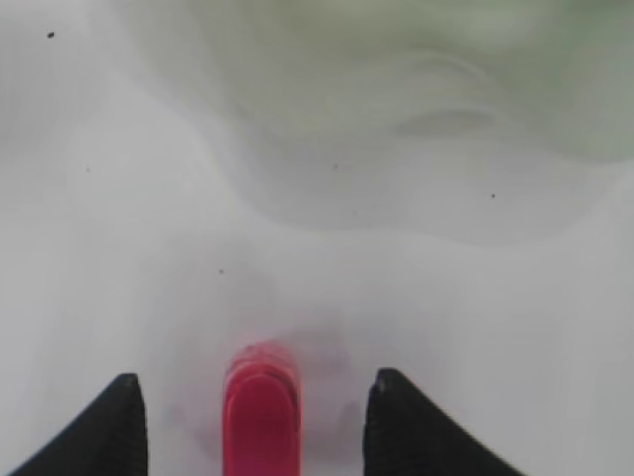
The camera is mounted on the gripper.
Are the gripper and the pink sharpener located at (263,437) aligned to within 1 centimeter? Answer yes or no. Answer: no
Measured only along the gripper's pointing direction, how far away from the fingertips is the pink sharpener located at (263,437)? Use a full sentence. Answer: Along the tool axis, the pink sharpener located at (263,437) sits beyond the tool tip by 11 millimeters.
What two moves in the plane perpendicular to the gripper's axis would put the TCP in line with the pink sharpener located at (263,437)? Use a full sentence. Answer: In the gripper frame, pointing the fingers straight at the pink sharpener located at (263,437) calls for a shift of 3 millimeters right and 22 millimeters down.
